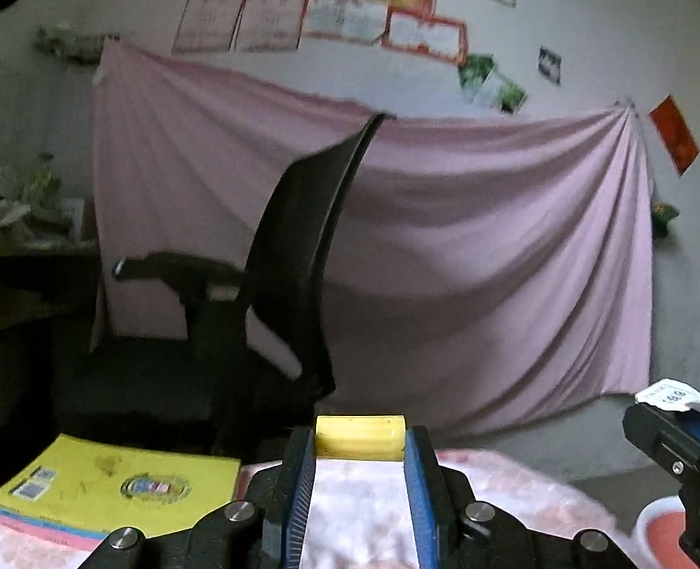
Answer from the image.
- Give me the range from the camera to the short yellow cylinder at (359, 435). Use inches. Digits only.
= 5
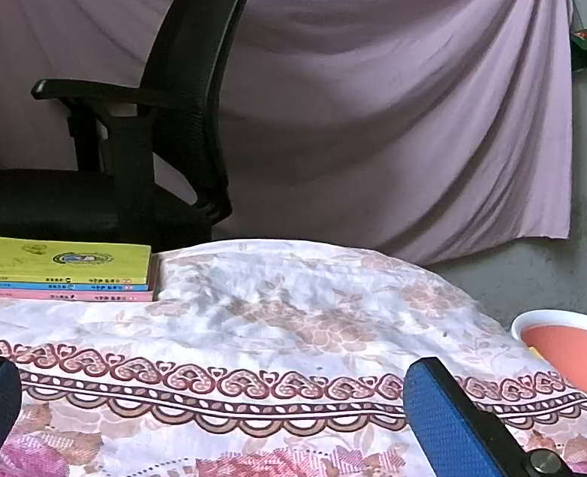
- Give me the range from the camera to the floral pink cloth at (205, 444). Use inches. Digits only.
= 9
